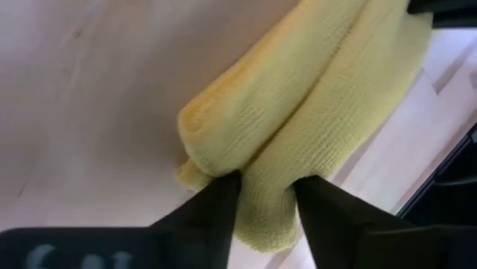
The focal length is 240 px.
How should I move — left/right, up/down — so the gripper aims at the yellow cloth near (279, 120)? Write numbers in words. Right: zero centimetres, up: three centimetres.
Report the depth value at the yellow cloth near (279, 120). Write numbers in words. Nine centimetres.
